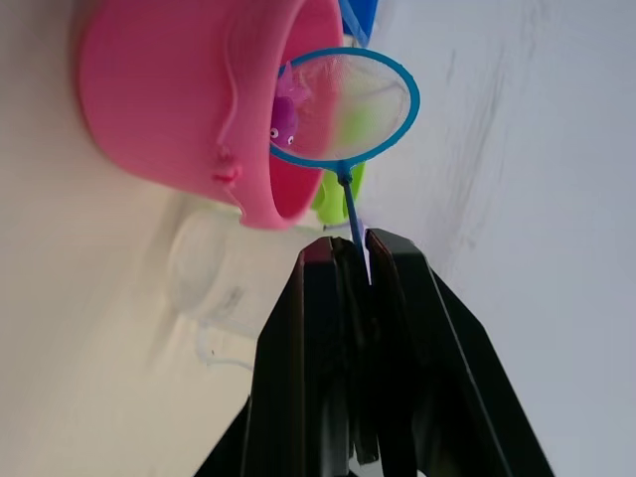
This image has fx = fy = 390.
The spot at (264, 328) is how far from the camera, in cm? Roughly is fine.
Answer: 7 cm
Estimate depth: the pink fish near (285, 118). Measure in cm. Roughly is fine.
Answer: 15 cm
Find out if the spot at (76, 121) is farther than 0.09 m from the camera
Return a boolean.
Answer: true
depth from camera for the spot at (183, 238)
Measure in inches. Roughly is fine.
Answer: 10 in
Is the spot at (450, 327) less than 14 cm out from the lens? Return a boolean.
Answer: true
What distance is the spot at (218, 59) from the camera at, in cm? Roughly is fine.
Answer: 13 cm
